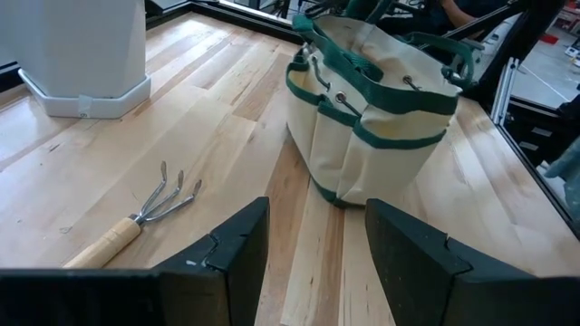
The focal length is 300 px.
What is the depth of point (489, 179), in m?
0.434
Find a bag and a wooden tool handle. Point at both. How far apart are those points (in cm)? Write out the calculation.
Bag: pixel (373, 100), depth ≈ 22.6 cm
Wooden tool handle: pixel (100, 253), depth ≈ 20.8 cm
Offset in the image plane ≈ 23.0 cm
Depth offset = 22.6 - 20.8 = 1.8 cm
Total distance = √(offset in the image plane² + depth offset²) = √(23.0² + 1.8²) = 23.1 cm
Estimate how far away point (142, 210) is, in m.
0.246
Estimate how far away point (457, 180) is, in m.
0.410
